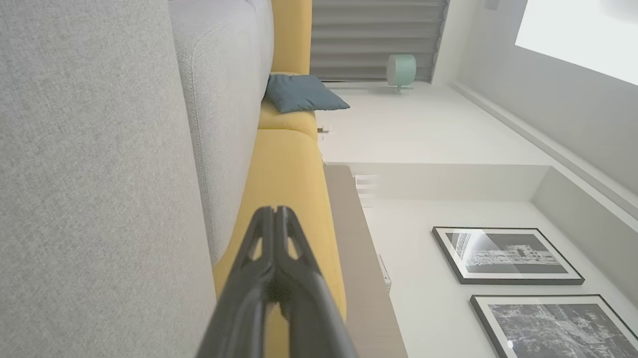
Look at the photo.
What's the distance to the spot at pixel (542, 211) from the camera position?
About 2227 millimeters.
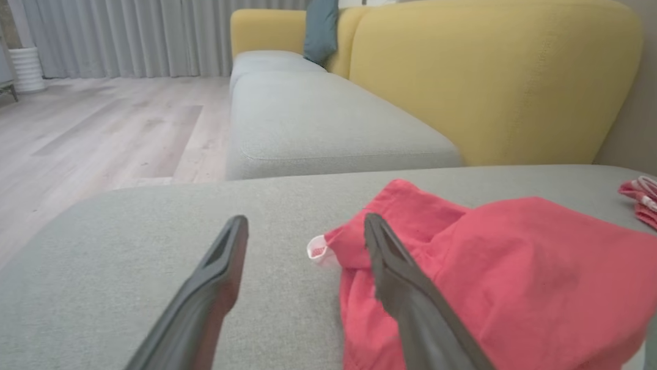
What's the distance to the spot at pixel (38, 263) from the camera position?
About 271 millimeters.
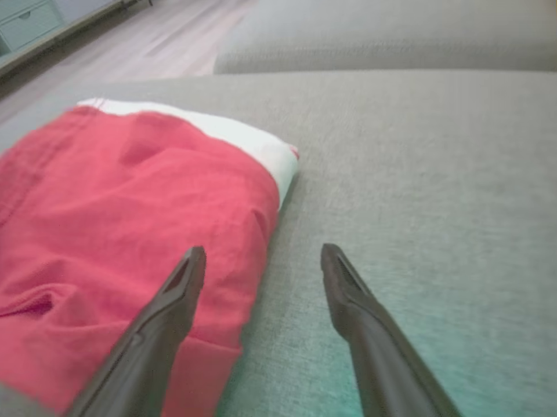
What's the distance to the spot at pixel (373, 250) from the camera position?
About 139 millimeters.
